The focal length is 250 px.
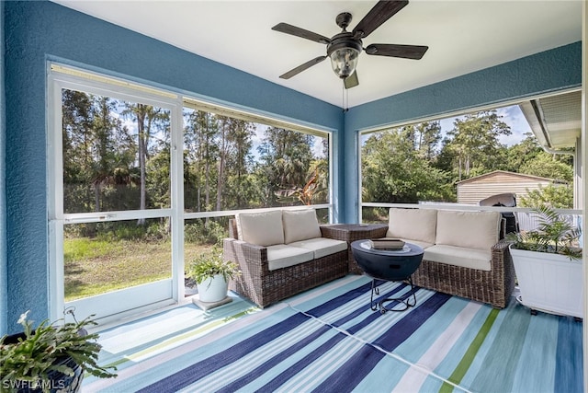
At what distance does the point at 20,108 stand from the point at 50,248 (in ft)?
3.66

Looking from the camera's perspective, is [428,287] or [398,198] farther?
[398,198]

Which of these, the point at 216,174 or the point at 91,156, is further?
the point at 216,174

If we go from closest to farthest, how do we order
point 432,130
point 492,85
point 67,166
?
1. point 67,166
2. point 492,85
3. point 432,130

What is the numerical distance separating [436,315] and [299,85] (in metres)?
3.32

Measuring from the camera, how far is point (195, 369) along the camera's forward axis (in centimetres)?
174

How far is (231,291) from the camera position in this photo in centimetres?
307

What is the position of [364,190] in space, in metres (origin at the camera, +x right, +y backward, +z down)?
(1.29, -4.64, -0.12)

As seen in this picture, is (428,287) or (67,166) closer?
(67,166)

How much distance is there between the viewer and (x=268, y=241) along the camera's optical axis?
3203 millimetres

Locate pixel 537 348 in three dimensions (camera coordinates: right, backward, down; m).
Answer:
(1.83, -1.91, 1.14)

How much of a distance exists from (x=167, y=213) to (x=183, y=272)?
2.24 feet

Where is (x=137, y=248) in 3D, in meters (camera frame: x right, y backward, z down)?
(-1.61, -2.61, 0.53)

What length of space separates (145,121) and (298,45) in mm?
1786

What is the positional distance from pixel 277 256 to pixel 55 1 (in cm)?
291

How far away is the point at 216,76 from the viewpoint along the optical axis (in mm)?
3043

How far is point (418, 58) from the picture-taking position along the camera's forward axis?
7.38 feet

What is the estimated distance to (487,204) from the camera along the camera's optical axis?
337cm

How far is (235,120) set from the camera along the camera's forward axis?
3.47 meters

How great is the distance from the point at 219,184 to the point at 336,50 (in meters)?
2.08

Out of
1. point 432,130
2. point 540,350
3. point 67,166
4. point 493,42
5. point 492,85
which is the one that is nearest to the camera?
point 540,350

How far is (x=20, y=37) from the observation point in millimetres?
1921

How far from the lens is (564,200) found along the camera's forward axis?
2867 mm
